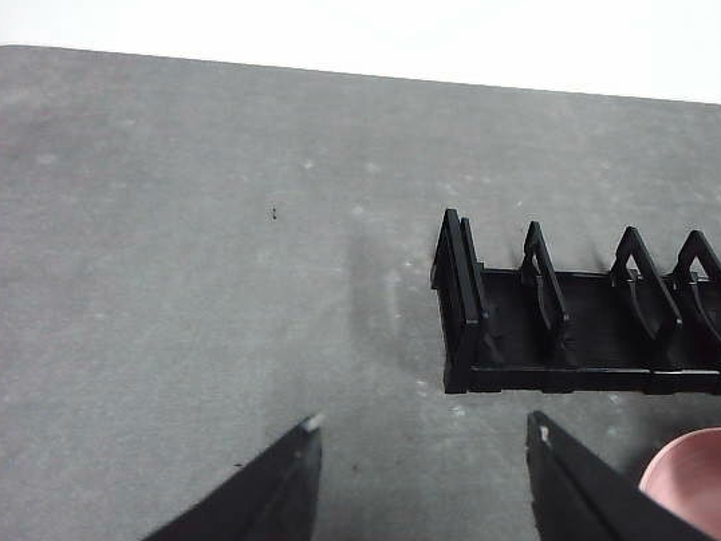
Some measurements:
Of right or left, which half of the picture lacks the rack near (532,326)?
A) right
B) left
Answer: B)
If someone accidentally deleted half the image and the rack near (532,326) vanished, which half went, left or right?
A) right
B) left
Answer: A)
